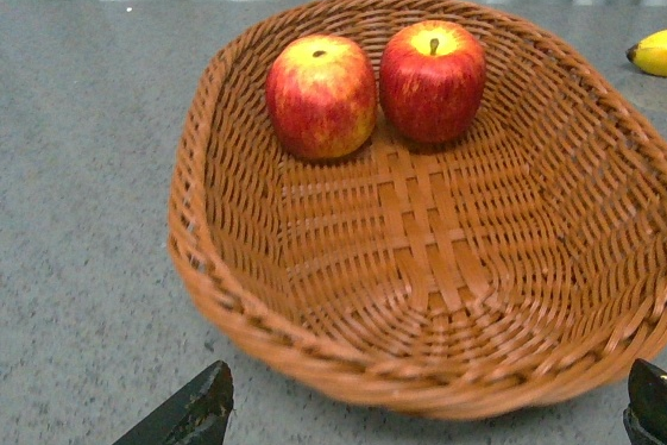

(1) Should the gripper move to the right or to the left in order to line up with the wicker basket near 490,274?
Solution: right
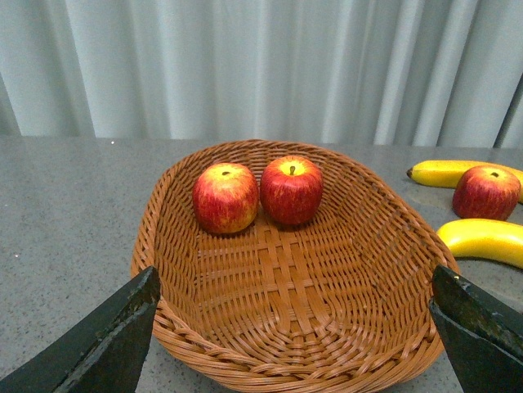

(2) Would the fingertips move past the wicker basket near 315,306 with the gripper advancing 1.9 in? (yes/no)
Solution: No
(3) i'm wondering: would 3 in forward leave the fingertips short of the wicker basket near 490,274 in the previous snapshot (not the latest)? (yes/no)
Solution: Yes
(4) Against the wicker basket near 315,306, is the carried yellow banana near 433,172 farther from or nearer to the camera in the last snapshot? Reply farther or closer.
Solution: farther
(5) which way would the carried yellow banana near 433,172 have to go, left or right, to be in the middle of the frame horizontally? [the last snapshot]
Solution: left
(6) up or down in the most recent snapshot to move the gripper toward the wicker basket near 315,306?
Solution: down
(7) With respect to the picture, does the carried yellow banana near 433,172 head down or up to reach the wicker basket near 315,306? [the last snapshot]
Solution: down
